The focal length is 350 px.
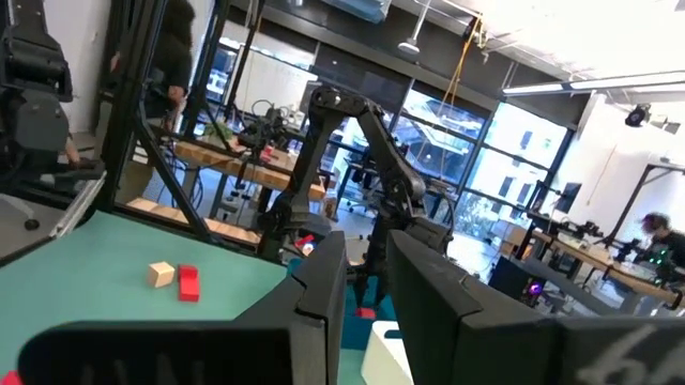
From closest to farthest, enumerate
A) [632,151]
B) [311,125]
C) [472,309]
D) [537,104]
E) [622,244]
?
1. [472,309]
2. [311,125]
3. [622,244]
4. [632,151]
5. [537,104]

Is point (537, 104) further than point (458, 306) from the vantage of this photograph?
Yes

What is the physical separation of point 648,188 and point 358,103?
407.7cm

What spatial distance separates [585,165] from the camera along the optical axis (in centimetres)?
424.2

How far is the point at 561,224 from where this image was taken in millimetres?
3395

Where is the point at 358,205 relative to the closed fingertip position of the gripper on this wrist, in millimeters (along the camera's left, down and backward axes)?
(-225, 171, -4435)

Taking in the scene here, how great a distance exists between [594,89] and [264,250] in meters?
3.724

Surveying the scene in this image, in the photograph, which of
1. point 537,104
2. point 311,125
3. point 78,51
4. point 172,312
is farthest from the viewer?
point 537,104

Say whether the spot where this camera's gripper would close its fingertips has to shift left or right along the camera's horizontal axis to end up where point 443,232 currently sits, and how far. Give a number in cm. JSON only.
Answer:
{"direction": "right", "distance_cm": 15.8}

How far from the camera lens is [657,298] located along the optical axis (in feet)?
8.249

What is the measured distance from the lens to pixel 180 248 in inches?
28.26

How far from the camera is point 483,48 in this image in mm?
4333

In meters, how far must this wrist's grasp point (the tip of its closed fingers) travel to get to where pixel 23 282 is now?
0.589

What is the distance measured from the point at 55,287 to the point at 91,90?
310.0cm

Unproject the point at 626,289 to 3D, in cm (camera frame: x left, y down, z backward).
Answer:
(-238.9, 81.8, -288.8)

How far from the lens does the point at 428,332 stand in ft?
0.243

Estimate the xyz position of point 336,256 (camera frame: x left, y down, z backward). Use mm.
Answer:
(1, 16, -87)

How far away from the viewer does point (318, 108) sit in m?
0.708

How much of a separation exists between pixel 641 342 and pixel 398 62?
14.998ft

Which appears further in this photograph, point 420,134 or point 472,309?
point 420,134

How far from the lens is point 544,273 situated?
3239 millimetres

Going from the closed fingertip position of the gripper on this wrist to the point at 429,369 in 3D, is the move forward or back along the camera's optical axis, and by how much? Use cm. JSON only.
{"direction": "back", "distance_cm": 3.5}

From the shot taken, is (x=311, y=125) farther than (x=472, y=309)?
Yes

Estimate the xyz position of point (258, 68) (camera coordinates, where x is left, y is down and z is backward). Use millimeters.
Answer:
(916, -1379, -3952)

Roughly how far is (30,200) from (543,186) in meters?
5.065

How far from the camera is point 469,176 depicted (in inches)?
185.66

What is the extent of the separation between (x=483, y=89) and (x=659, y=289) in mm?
2855
